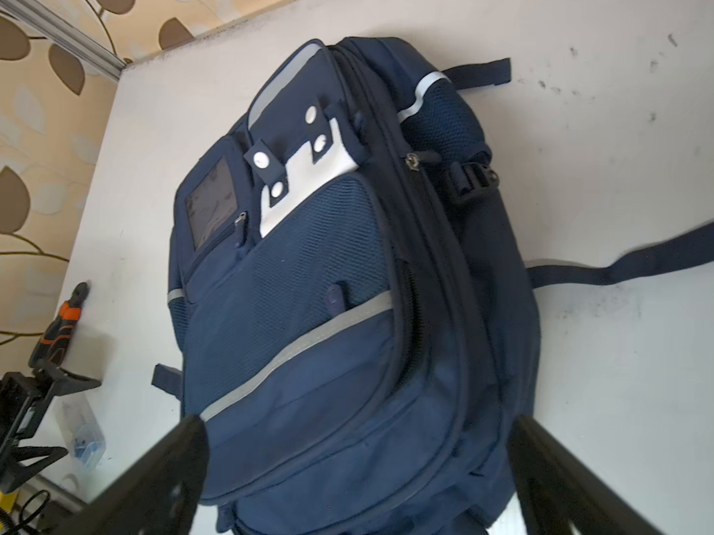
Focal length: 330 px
To be in line with the backpack located at <334, 315>, the fingertips should slide 0.4 inches to the left.
Along the gripper's pointing direction, the backpack located at <334, 315> lies ahead of the fingertips by 3.9 inches.
